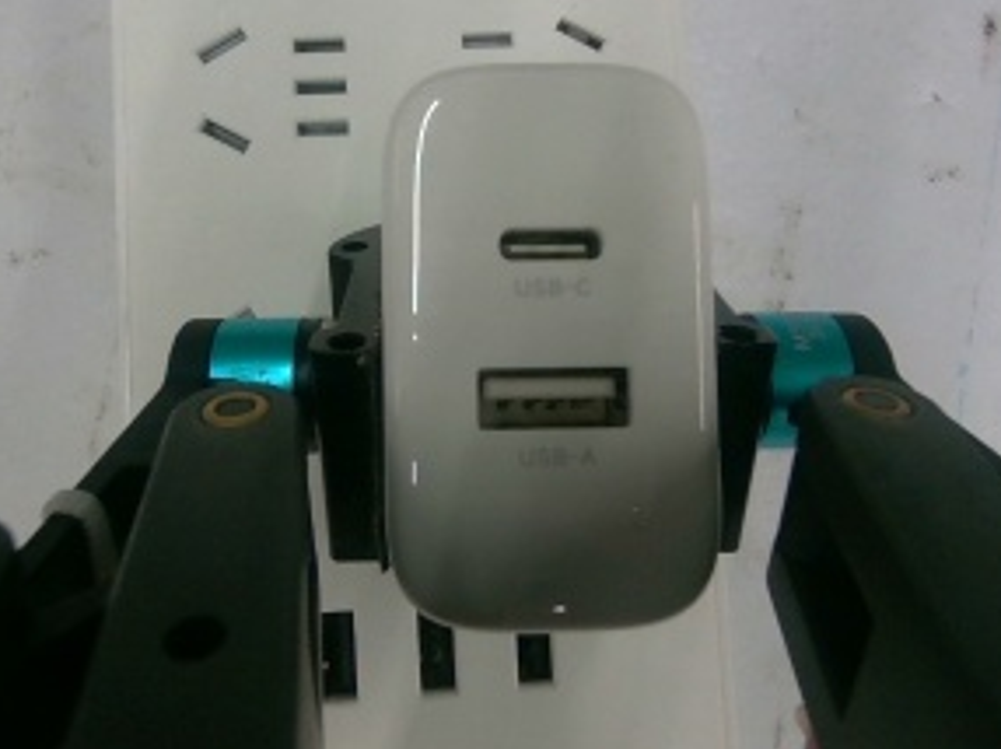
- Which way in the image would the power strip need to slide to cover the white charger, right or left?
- Right.
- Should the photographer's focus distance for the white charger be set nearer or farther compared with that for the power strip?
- Nearer.
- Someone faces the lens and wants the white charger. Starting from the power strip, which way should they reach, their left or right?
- Left.
